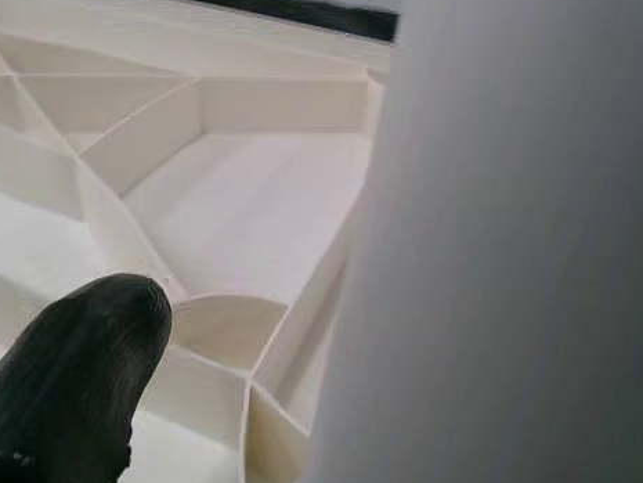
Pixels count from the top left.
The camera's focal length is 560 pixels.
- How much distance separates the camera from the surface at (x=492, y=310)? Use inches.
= 2.6
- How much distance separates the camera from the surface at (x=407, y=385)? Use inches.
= 3.0
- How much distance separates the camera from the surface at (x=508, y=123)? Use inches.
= 3.1
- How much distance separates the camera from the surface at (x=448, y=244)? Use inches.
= 2.9
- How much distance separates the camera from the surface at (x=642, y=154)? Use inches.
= 2.2
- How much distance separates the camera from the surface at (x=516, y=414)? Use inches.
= 2.5
